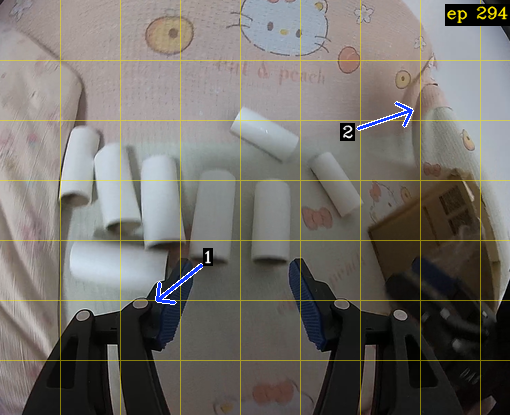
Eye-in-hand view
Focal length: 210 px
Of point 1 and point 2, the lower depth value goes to point 1.
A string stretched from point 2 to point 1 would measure 63.1 centimetres.
